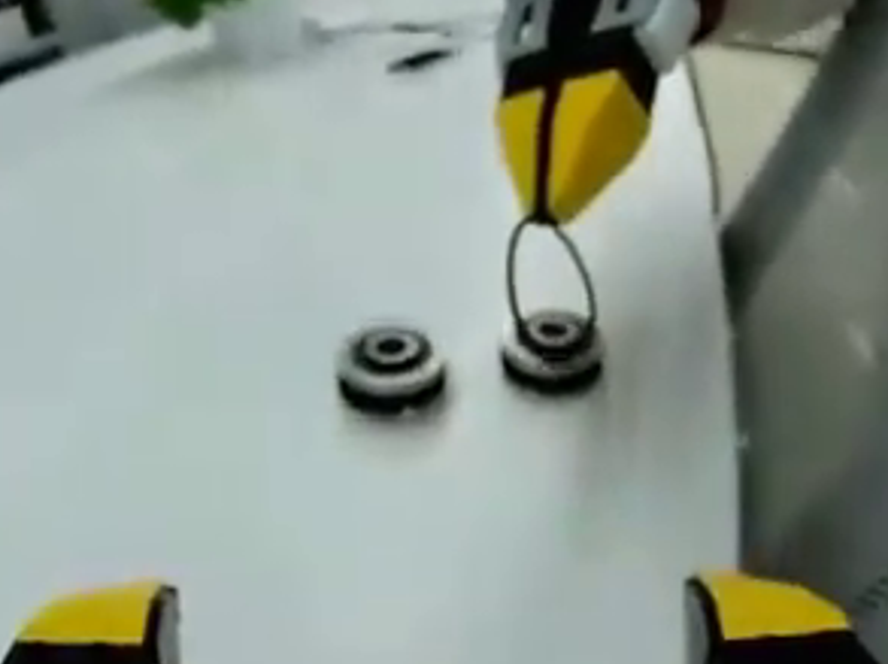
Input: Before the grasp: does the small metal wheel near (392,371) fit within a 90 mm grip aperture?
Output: Yes
